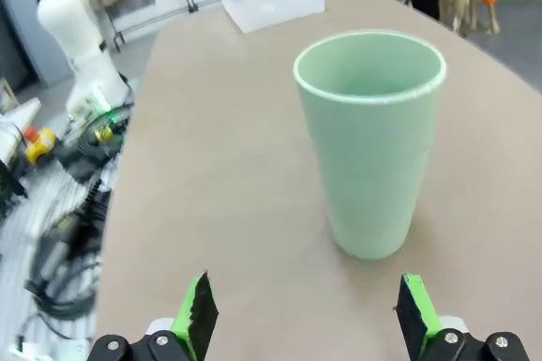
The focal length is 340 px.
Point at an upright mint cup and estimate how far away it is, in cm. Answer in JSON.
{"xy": [370, 148], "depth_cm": 17.4}
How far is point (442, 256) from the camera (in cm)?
26.2
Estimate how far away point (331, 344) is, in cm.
22.6
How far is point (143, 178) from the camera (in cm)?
38.6
